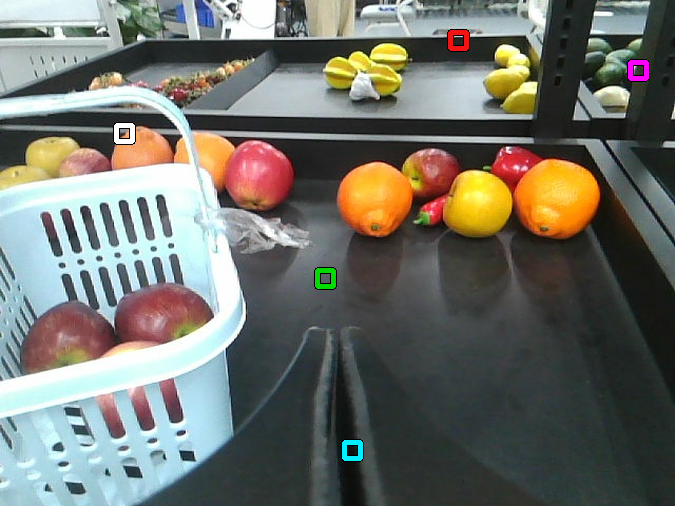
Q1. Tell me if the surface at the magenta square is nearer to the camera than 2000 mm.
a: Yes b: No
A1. a

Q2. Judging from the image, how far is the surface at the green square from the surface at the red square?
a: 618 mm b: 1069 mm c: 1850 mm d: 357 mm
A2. b

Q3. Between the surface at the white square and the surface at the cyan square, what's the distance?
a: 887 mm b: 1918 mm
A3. a

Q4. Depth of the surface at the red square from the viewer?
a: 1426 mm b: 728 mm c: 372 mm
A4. a

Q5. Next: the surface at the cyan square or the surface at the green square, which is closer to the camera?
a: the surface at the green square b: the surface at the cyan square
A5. b

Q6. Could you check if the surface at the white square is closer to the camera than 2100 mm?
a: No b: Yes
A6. b

